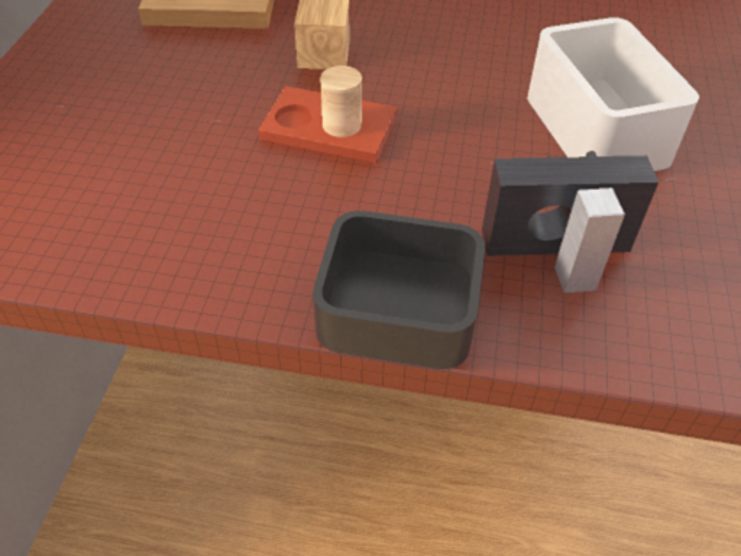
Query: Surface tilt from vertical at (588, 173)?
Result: 90°
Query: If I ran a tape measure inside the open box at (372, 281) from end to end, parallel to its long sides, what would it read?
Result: 0.081 metres
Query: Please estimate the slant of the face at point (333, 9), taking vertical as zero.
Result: 90°
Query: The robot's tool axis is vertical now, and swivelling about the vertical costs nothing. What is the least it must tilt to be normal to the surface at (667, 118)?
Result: 90°
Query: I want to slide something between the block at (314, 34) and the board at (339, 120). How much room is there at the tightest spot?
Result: 0.038 metres
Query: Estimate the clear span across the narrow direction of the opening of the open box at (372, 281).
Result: 0.071 metres
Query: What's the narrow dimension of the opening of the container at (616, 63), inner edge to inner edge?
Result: 0.059 metres
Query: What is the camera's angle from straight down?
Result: 41°
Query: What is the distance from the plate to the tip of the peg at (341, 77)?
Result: 0.040 metres
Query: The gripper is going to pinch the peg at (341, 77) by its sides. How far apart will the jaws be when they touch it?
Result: 0.028 metres
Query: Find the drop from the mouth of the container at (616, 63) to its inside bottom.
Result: 0.049 metres
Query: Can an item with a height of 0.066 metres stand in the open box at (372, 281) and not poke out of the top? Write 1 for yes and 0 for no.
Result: 0
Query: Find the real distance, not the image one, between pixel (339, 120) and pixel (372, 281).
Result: 0.136 metres
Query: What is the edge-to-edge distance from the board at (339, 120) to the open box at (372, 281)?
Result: 0.085 metres
